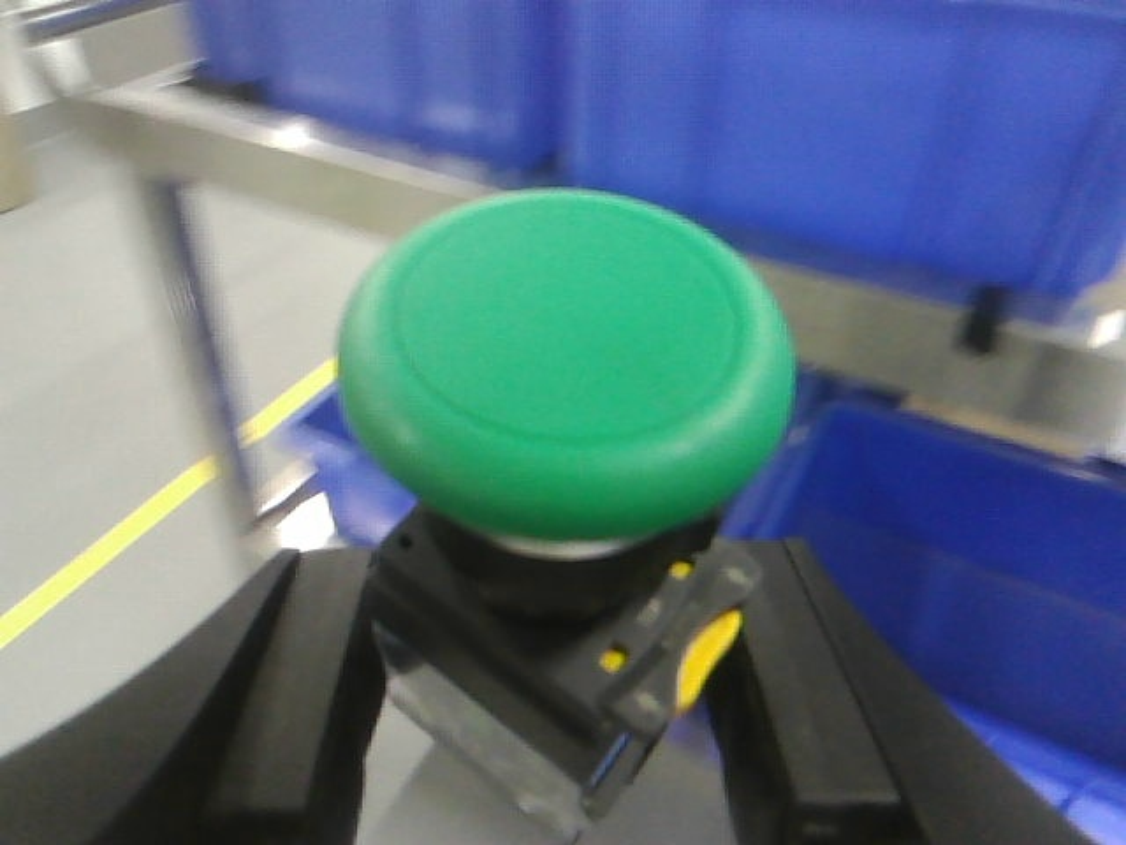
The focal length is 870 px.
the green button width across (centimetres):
4.9
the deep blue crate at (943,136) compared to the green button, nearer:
green button
